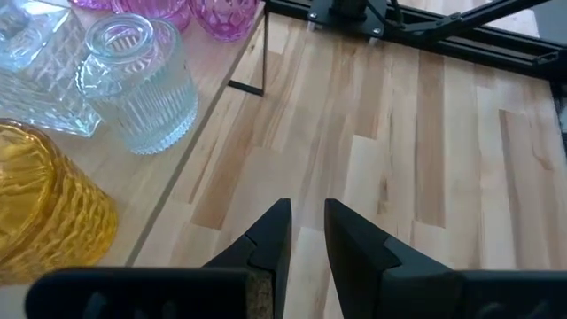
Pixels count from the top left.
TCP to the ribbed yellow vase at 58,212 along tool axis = 0.7 inches.
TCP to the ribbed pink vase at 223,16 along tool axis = 6.5 inches.
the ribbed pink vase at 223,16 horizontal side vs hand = Left.
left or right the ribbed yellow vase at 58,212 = Left.
